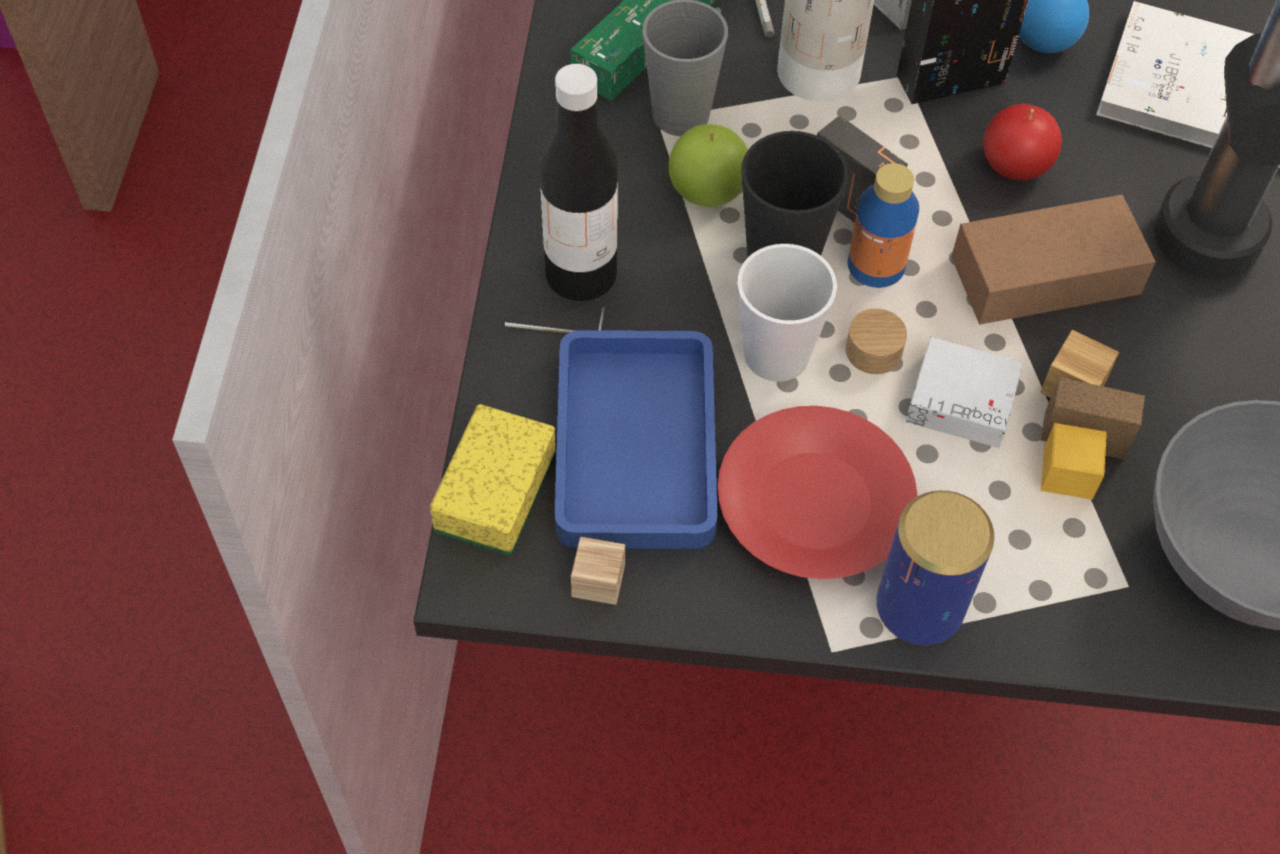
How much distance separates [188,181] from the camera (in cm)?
264.1

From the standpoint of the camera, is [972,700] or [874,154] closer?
[874,154]

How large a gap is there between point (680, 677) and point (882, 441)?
959mm

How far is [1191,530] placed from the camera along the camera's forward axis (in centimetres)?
129.5

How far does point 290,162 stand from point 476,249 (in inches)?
35.15

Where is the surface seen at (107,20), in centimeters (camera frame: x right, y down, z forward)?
(-78.8, -60.1, 251.3)

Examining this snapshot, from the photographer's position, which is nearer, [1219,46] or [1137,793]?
[1219,46]

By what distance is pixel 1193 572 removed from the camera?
1.200 meters

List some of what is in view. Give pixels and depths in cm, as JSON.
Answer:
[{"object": "tray", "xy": [636, 439], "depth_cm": 133.5}, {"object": "box", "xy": [1096, 413], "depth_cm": 129.5}]

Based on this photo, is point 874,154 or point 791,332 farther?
point 874,154

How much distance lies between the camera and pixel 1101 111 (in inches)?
59.92

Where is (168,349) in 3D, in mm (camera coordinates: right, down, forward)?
(-687, -113, 2475)

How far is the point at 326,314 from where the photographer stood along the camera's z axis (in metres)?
1.326

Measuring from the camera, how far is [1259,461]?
1.306m

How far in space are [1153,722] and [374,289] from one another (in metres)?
1.240

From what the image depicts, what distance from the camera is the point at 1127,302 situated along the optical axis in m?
1.416

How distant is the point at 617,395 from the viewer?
135.7 cm

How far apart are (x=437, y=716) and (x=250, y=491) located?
3.346ft
